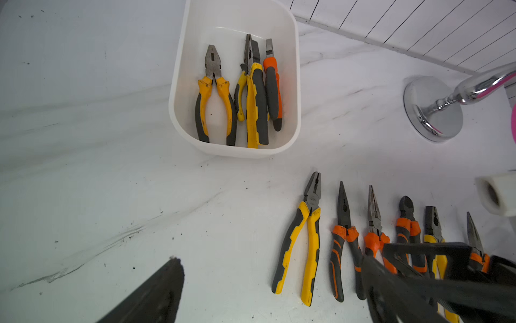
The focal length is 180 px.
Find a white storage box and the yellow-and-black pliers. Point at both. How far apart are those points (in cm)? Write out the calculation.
White storage box: pixel (217, 23), depth ≈ 31.3 cm
Yellow-and-black pliers: pixel (309, 210), depth ≈ 27.5 cm
Gap in the image plane ≈ 33.0 cm
Depth gap = 31.3 - 27.5 = 3.8 cm
Total distance = sqrt(gap in the image plane^2 + depth gap^2) = sqrt(33.0^2 + 3.8^2) = 33.2 cm
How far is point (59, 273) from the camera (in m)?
0.20
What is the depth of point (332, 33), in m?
0.40
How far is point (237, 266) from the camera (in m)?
0.24
